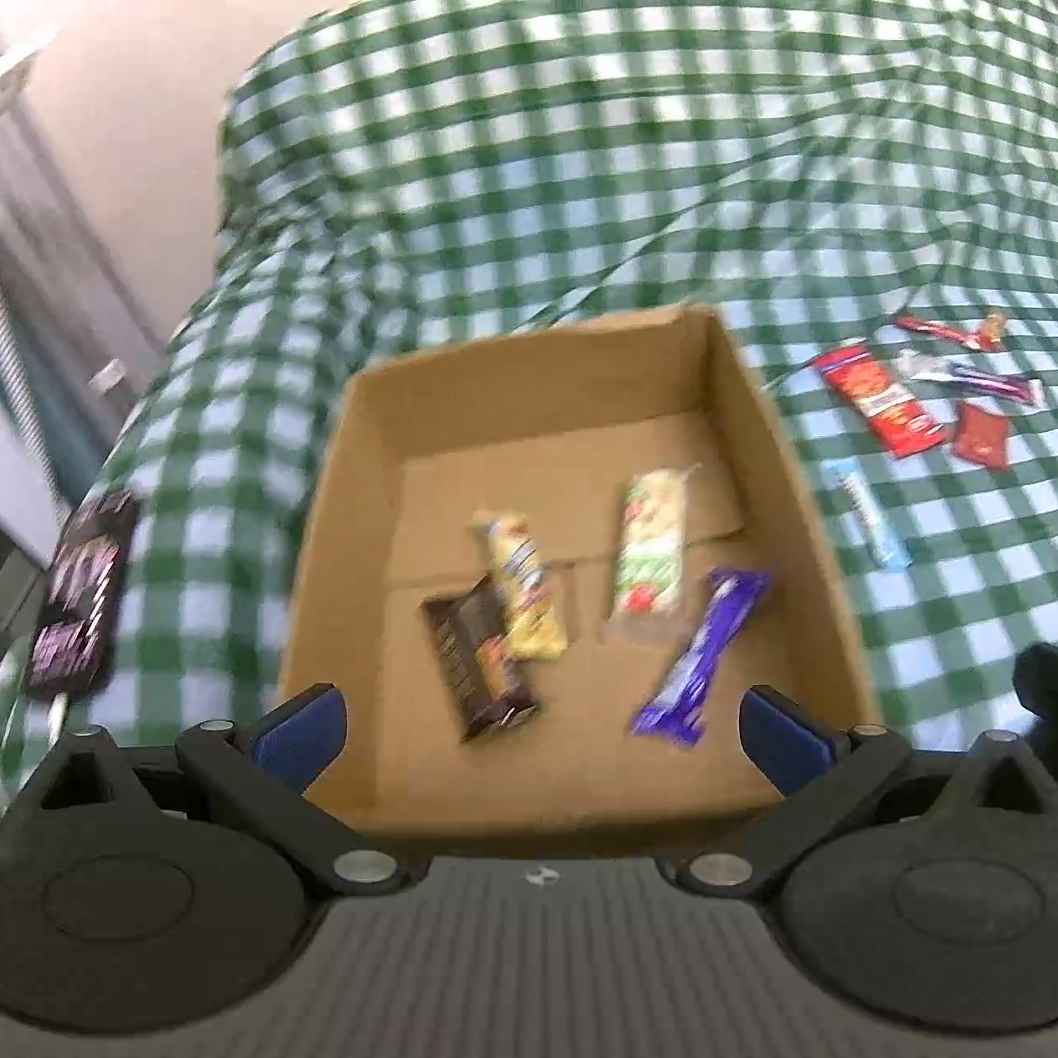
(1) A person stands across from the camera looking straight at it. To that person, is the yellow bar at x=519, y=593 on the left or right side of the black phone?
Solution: left
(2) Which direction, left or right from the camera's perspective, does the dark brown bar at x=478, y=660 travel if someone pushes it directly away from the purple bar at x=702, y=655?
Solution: left
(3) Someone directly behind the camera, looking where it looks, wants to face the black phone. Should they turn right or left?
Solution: left
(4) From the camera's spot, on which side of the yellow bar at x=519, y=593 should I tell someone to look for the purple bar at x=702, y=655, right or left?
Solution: right
